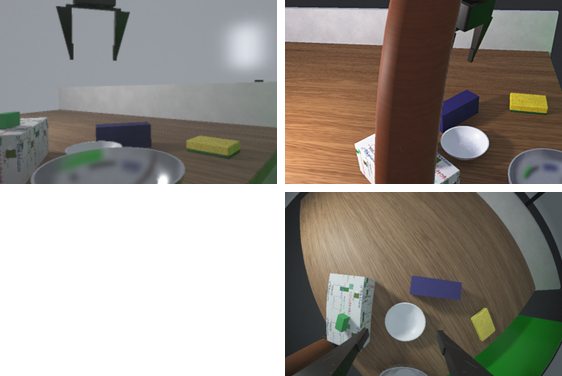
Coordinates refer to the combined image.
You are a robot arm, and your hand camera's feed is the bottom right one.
You point straight at the block @ (435, 288) after moving 0.08 m right and 0.03 m up.
To bring the tool in line with the box @ (349, 303), nudge it left.
I need to move sideways to line up with the sponge @ (483, 324), and the move is 0.25 m right.
Looking down the gripper's axis, the fingertips are behind the box @ (349, 303) by 0.13 m.
